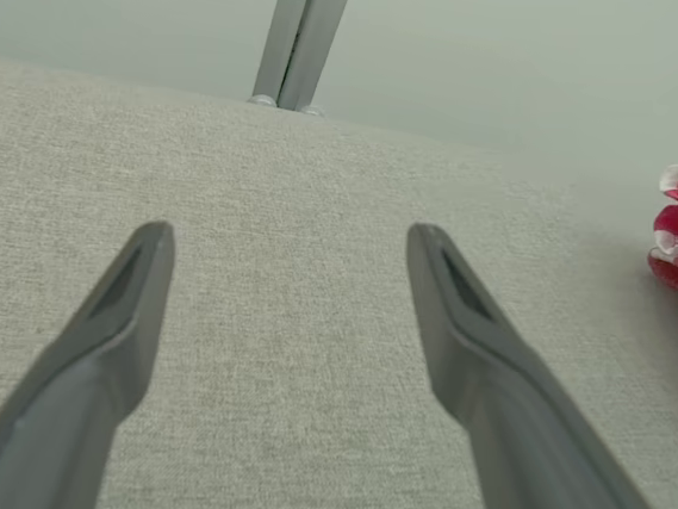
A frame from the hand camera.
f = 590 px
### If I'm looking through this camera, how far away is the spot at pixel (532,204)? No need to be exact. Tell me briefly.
The spot at pixel (532,204) sits about 0.38 meters away.

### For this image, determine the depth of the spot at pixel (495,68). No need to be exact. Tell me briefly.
About 0.74 meters.

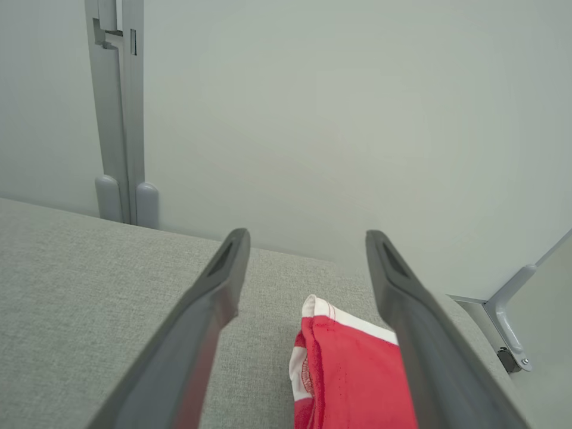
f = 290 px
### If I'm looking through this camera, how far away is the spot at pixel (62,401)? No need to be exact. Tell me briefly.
The spot at pixel (62,401) sits about 0.18 meters away.

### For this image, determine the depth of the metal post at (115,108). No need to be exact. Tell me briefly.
About 0.50 meters.

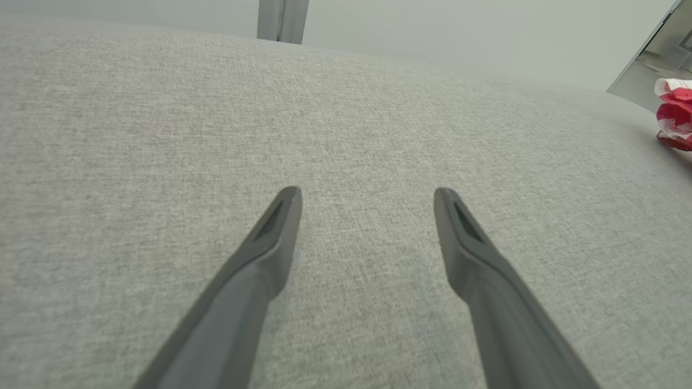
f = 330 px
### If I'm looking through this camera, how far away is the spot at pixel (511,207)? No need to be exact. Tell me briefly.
The spot at pixel (511,207) sits about 0.16 meters away.

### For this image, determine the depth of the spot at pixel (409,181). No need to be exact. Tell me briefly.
About 0.16 meters.

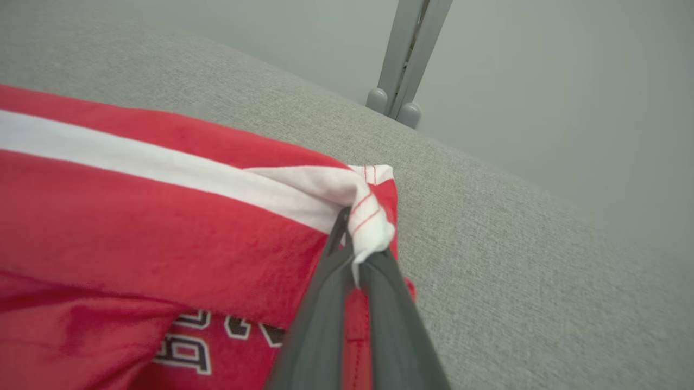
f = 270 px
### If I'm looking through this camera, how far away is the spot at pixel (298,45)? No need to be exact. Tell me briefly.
The spot at pixel (298,45) sits about 0.53 meters away.

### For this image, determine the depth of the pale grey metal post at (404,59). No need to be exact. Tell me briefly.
About 0.46 meters.

